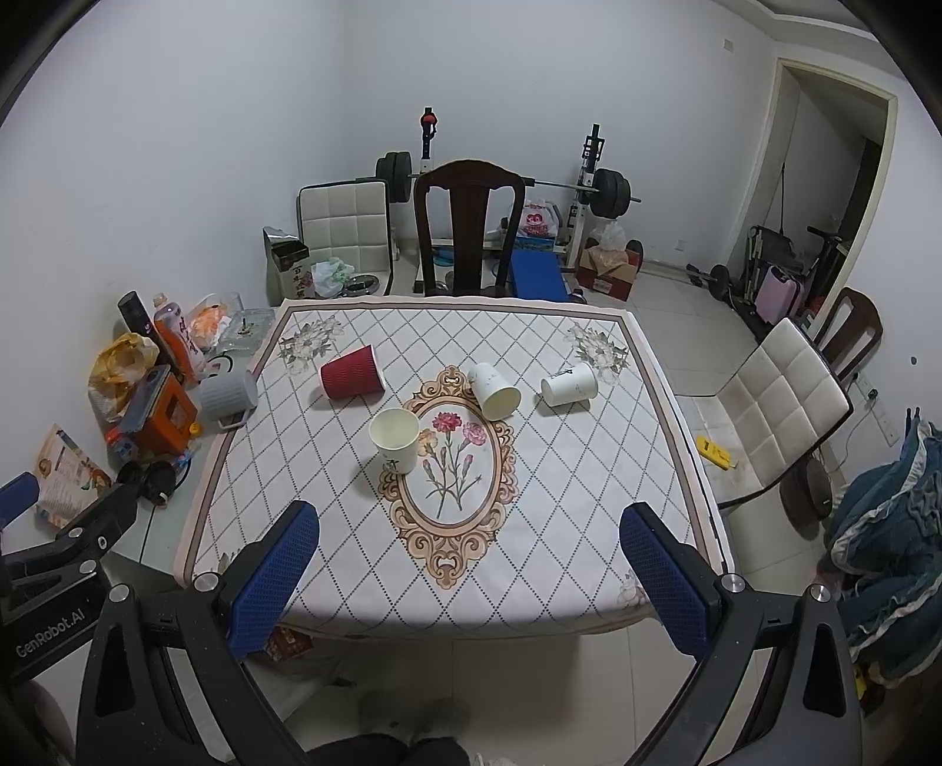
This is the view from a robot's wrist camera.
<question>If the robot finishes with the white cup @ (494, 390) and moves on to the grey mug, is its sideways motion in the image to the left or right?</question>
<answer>Left</answer>
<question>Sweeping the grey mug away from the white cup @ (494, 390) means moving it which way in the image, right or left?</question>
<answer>Left</answer>
